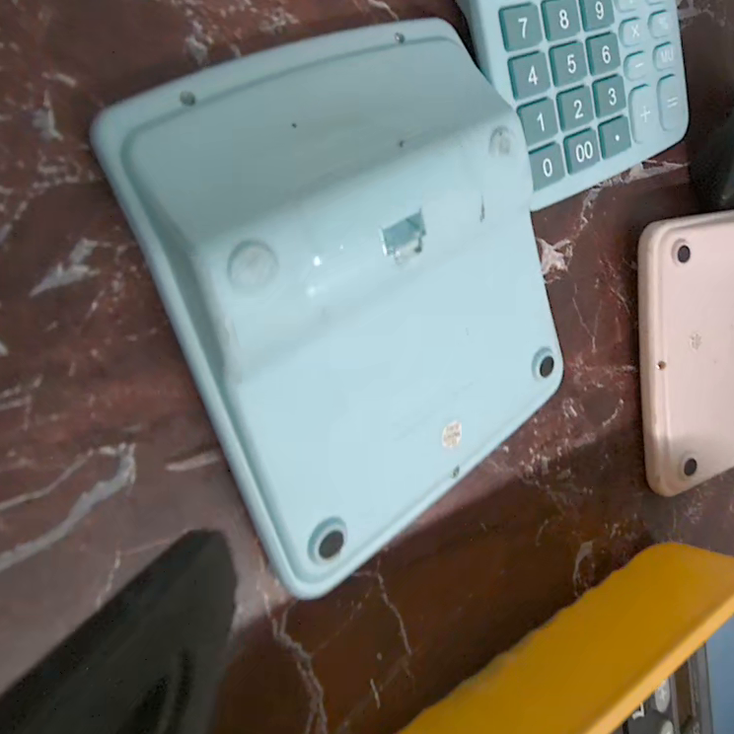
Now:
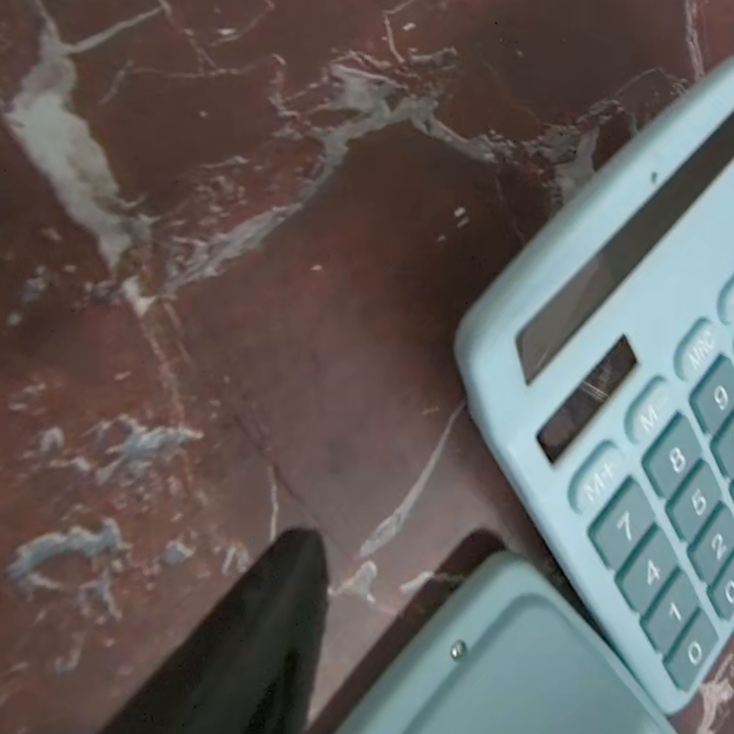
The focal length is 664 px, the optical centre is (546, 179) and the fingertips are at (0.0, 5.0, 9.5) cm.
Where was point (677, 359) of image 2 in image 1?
out of view
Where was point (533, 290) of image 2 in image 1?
out of view
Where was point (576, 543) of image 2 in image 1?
[489, 11]
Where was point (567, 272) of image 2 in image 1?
out of view
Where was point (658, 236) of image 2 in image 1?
out of view
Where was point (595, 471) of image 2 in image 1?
out of view
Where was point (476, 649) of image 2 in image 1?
[409, 42]
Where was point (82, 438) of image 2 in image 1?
out of view
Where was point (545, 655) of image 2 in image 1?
[451, 67]
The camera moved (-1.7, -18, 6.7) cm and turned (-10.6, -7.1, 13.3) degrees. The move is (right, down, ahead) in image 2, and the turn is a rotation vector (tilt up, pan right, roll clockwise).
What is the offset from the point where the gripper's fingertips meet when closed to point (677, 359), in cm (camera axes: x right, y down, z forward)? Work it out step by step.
In image 1: out of view, so can't triangulate
Depth ≈ 18.1 cm
Right of the camera ≈ 3.6 cm
Down from the camera ≈ 4.6 cm
Offset = (right, down, depth) − fingertips = (3.6, 4.6, 18.1) − (0.0, 5.0, 9.5) = (3.6, -0.4, 8.6) cm
Is that point where the fingertips would close? no
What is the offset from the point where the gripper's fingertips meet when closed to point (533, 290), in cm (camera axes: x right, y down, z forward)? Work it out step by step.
In image 1: out of view, so can't triangulate
Depth ≈ 13.5 cm
Right of the camera ≈ -0.3 cm
Down from the camera ≈ 2.1 cm
Offset = (right, down, depth) − fingertips = (-0.3, 2.1, 13.5) − (0.0, 5.0, 9.5) = (-0.3, -2.9, 4.0) cm
Is that point where the fingertips would close? no
